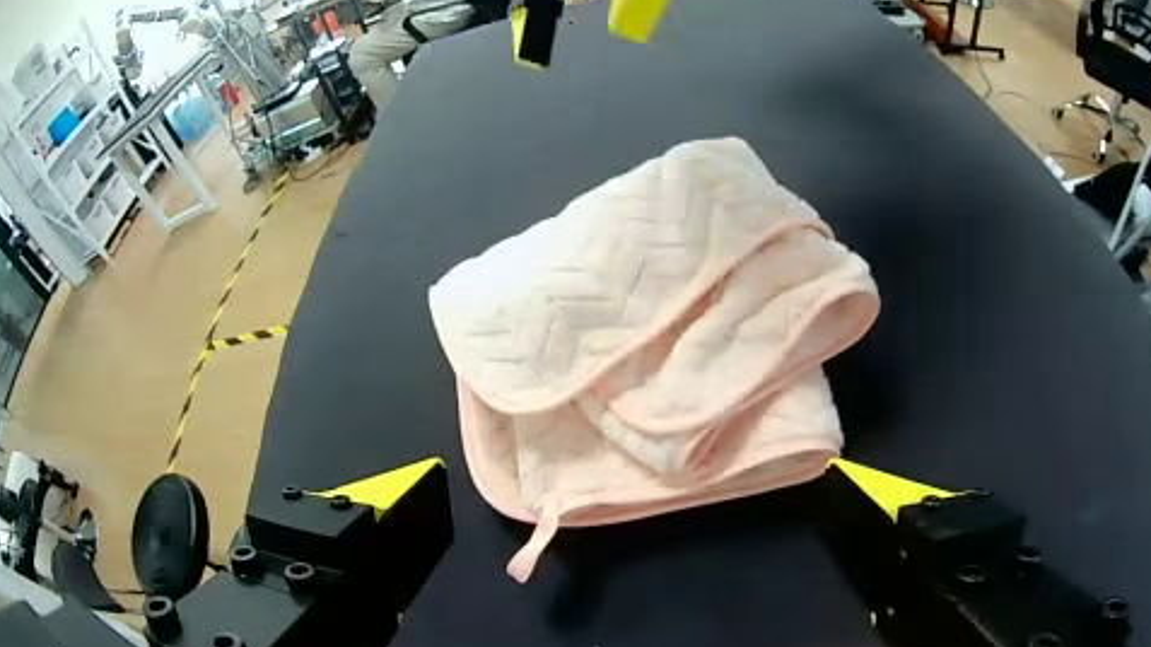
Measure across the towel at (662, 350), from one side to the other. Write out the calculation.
Physical size ≈ 17.4 cm
Edge pixels: (603, 185), (716, 501)
Size in pixels = √((716 − 603)² + (501 − 185)²) = 336 px
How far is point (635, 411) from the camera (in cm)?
22.6
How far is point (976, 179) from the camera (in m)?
0.353
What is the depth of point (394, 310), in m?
0.365
